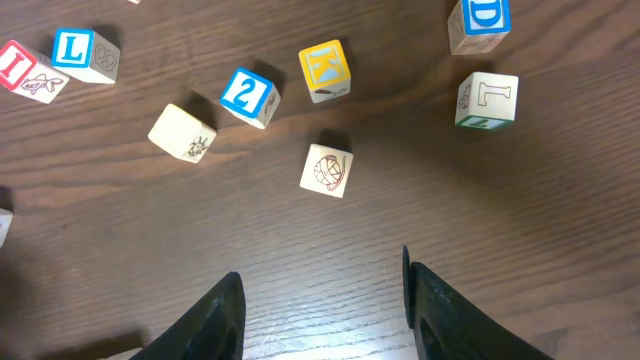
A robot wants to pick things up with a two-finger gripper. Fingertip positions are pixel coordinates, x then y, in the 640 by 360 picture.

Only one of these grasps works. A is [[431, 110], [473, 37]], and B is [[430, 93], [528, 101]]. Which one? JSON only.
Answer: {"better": "B", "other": "slips"}

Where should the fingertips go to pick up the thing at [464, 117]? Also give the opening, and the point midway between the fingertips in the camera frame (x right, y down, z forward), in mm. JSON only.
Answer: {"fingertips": [[474, 145], [479, 69]], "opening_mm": 59, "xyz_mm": [119, -53, 239]}

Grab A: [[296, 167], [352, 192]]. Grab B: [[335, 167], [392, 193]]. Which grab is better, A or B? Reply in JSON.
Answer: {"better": "A", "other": "finger_hits_object"}

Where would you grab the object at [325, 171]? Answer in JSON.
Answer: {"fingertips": [[294, 164], [361, 182]]}

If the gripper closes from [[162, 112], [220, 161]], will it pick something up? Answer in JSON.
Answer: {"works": true}

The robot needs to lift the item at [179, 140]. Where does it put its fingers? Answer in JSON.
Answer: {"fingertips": [[187, 100], [187, 175]]}

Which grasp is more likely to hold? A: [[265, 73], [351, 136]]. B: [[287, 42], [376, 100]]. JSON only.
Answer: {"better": "B", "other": "slips"}

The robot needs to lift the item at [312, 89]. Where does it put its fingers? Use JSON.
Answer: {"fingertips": [[293, 88], [358, 68]]}

